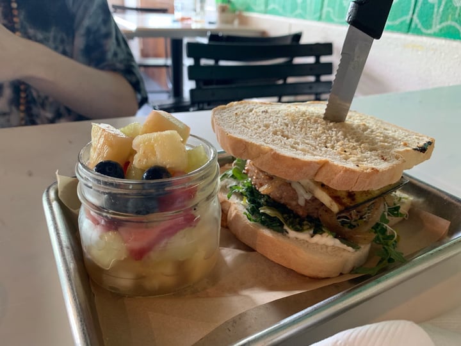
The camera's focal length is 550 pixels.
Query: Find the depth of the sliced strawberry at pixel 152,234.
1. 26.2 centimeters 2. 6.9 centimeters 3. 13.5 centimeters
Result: 1. 26.2 centimeters
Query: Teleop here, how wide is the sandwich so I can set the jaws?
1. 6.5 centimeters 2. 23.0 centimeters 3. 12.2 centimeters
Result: 3. 12.2 centimeters
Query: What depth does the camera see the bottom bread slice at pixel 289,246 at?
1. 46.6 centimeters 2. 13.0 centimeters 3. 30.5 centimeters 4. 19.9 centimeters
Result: 3. 30.5 centimeters
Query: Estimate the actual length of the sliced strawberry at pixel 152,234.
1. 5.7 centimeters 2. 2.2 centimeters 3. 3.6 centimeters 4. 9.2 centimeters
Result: 3. 3.6 centimeters
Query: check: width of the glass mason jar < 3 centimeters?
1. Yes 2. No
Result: 2. No
